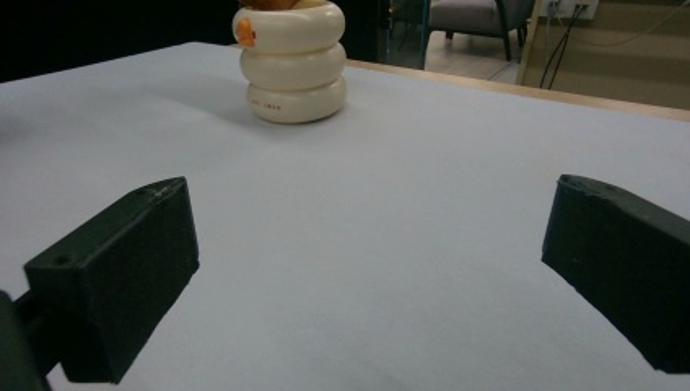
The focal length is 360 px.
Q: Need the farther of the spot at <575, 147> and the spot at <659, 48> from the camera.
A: The spot at <659, 48>
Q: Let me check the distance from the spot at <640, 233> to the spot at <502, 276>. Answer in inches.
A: ~4.8 inches
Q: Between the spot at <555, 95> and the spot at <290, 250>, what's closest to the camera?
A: The spot at <290, 250>
